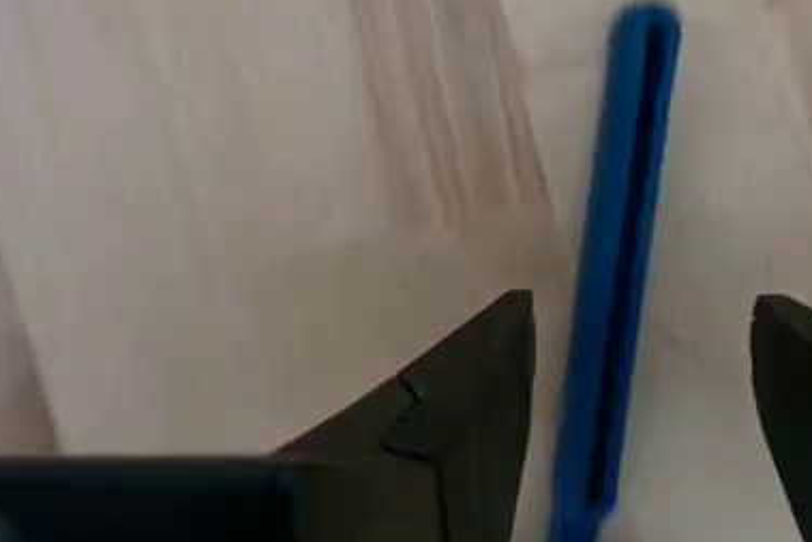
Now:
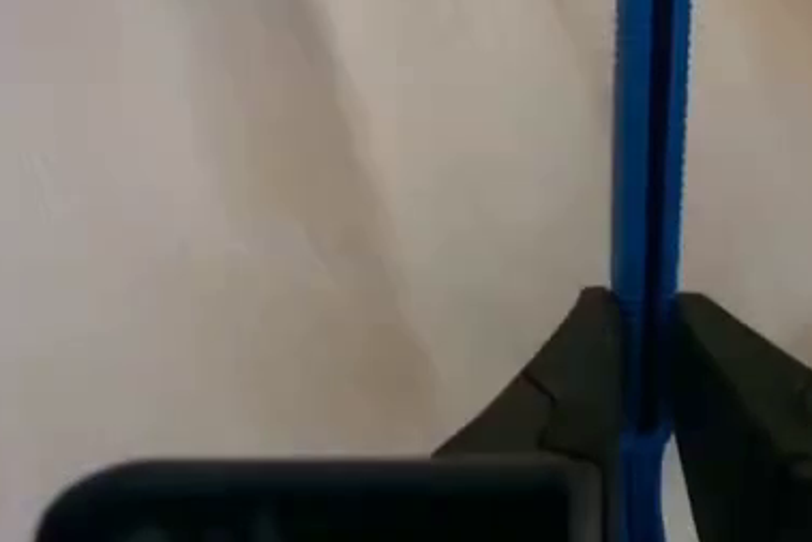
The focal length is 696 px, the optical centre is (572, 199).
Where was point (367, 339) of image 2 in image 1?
hidden
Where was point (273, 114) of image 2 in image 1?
[411, 106]
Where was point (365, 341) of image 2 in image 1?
hidden
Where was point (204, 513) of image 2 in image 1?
on the gripper
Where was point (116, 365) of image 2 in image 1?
[237, 383]
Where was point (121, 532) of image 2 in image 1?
on the gripper
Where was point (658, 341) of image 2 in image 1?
on the gripper
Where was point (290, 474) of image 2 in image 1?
on the gripper
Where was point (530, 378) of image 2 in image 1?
on the gripper
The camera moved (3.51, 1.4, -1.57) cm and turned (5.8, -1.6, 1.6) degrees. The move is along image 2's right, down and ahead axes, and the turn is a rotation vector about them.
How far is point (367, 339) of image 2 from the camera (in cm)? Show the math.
Match in image 1: hidden, so can't triangulate
Depth by eye: about 13.5 cm
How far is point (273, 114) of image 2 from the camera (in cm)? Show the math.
Match in image 1: (411, 106)
Lens distortion: small
Without the rotation = (411, 106) rotated by (-5.8, 1.6, -1.6) degrees = (431, 182)
Disparity in x = 431 - 273 = 158 px
Pixels from centre = 431 - 572 = -141 px
Depth = (focal length * move right - pixels from centre * move ahead) / disparity = (696 * 3.51 - (-141) * (-1.57)) / 158 = (2442.96 - 221.37) / 158 = 2221.59 / 158 = 14.1 cm
